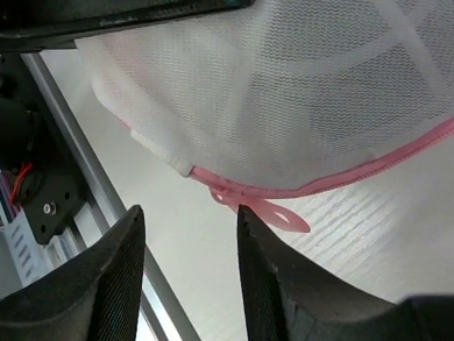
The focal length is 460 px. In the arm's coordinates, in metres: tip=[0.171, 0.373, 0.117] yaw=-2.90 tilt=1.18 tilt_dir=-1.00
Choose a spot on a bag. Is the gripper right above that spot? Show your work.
Bag: pixel (350, 26)
Where the gripper would land: (326, 227)
Gap right in the image ≈ 0.058 m
Gap up in the image ≈ 0.047 m
Image right, in the arm's axes = (cos(yaw), sin(yaw)) = (cos(-2.90), sin(-2.90)) = (-0.971, -0.239)
Image up, in the arm's axes = (-sin(yaw), cos(yaw)) = (0.239, -0.971)
Move = gap right × image right + gap up × image up = 0.058 × (-0.971, -0.239) + 0.047 × (0.239, -0.971) = (-0.045, -0.059) m
Target = tip + move = (0.171, 0.373) + (-0.045, -0.059) = (0.126, 0.314) m
Length of the move = √((-0.045)² + (-0.059)²) = 0.074 m
Lined up (within 0.02 m)? 0.074 ≥ 0.02, so no
